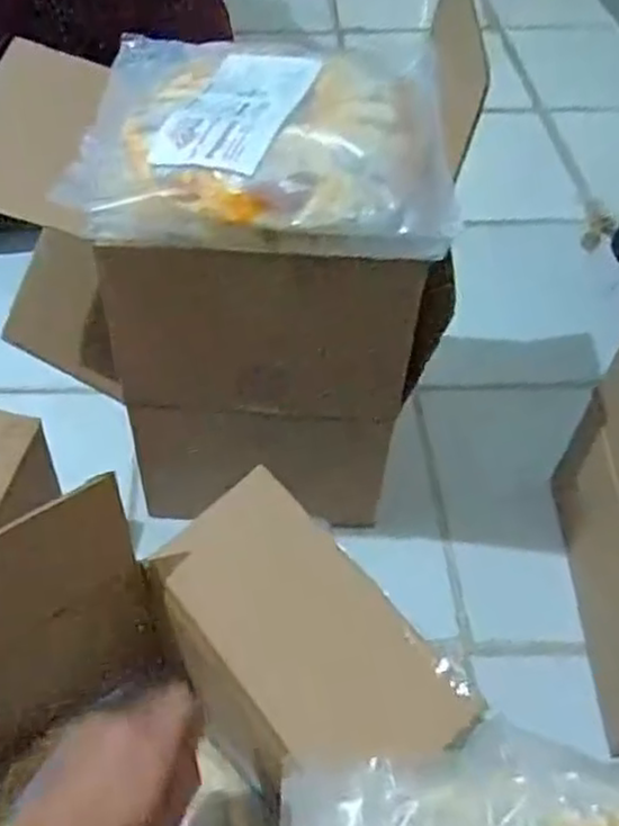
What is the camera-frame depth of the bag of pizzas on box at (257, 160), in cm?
52.9
